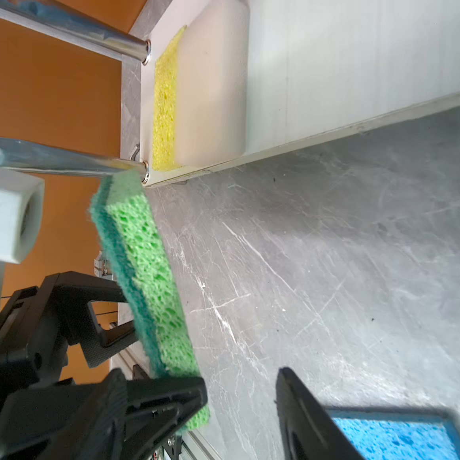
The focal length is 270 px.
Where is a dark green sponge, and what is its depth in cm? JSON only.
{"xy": [120, 210], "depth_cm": 9.5}
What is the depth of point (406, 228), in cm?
17.8
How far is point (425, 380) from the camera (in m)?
0.169
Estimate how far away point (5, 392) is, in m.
0.122
